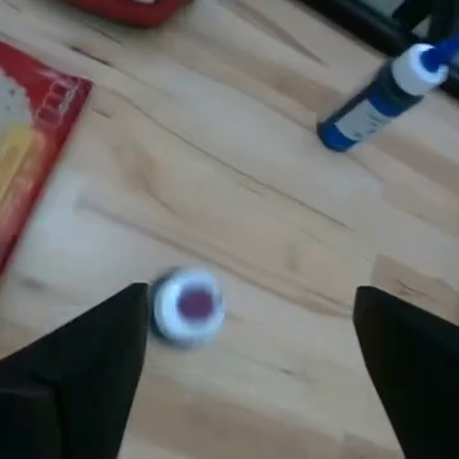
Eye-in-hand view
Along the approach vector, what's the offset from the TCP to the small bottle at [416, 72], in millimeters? Approximately 170 mm
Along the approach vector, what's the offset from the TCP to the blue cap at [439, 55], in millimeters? Approximately 165 mm
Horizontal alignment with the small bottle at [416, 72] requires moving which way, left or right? Right
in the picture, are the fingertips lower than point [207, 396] Nope
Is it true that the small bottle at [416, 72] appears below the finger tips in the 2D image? Nope
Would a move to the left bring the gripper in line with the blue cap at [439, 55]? Nope
